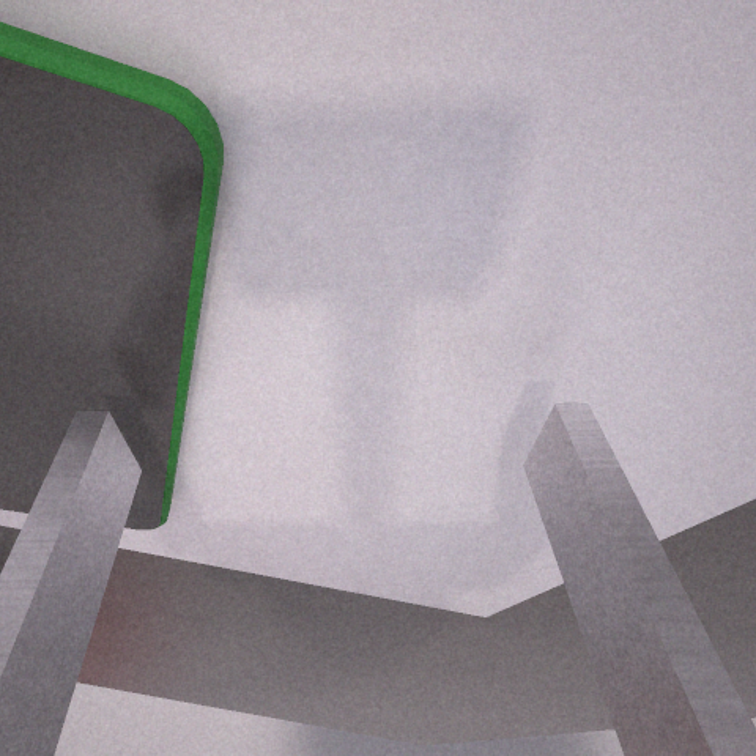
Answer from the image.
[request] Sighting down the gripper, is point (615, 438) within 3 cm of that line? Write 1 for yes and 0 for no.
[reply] 0
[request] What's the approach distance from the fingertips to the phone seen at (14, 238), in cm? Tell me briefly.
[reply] 0.9 cm.
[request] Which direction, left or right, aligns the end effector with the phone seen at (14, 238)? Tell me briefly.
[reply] Left, I think.
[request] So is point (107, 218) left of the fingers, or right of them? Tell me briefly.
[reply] Going by the photo, left.
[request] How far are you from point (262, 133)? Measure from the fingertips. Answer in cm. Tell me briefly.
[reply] approx 6.3 cm
